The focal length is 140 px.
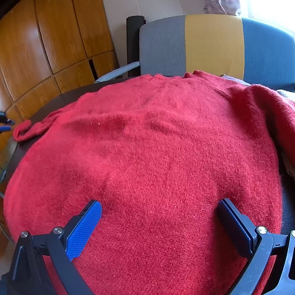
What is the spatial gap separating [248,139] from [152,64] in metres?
0.976

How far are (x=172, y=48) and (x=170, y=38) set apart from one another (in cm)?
7.9

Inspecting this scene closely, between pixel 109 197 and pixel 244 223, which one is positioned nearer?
pixel 244 223

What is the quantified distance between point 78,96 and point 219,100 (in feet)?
1.744

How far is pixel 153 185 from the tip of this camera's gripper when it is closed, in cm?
1.4

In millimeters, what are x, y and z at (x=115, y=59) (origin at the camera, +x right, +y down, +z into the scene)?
(-374, -1000, 1331)

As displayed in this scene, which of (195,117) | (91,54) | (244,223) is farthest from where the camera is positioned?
(91,54)

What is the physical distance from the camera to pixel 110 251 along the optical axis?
93 millimetres

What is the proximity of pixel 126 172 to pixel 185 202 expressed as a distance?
0.068 meters

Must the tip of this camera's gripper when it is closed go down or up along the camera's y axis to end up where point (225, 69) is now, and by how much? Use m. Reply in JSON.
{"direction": "up", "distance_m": 0.530}

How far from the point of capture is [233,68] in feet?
2.043

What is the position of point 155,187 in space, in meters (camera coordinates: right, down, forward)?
(0.007, 0.039, 0.131)

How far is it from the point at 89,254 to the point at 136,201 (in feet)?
0.228

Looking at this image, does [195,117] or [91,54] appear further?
[91,54]

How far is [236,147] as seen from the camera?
0.143 metres

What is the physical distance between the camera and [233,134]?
160mm

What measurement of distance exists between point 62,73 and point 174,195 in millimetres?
1290

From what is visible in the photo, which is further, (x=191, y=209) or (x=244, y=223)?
(x=191, y=209)

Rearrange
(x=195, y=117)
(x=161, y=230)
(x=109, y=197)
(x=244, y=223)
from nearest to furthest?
(x=244, y=223) < (x=161, y=230) < (x=109, y=197) < (x=195, y=117)

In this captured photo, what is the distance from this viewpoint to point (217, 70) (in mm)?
688

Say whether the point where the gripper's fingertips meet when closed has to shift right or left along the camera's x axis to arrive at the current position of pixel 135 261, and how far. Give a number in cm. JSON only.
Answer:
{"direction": "left", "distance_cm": 2.3}

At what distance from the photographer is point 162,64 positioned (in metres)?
0.866

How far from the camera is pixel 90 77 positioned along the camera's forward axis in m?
1.163

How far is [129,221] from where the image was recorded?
0.371ft

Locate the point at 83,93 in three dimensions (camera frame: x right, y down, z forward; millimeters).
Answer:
(-278, -237, 529)

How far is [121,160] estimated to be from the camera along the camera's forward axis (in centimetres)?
16.2

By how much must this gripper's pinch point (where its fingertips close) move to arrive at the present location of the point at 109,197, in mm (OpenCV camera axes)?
(-49, 2, 5)
